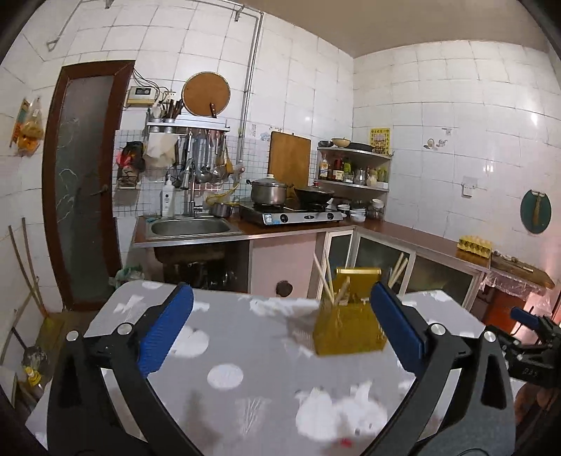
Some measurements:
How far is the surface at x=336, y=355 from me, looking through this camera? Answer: 0.37 meters
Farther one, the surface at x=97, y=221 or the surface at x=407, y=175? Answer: the surface at x=407, y=175
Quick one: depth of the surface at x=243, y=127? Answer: 1.55 meters
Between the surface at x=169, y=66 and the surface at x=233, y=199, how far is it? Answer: 1.17 meters
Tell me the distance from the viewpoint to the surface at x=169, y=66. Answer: 1.11 meters
